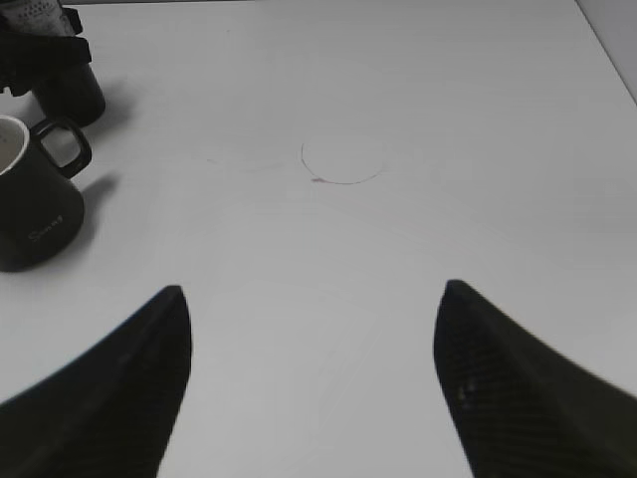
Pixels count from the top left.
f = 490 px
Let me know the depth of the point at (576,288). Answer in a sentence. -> Seen from the camera, the point at (576,288) lies at a depth of 14.1 in.
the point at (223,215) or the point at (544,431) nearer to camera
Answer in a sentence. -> Of the point at (223,215) and the point at (544,431), the lower depth value goes to the point at (544,431).
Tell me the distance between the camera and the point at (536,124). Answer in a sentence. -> Measured from the camera, the point at (536,124) is 18.3 in away.
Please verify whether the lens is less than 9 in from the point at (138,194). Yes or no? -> No.
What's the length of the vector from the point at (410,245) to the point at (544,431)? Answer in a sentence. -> The straight-line distance between the point at (410,245) and the point at (544,431) is 12.5 in.
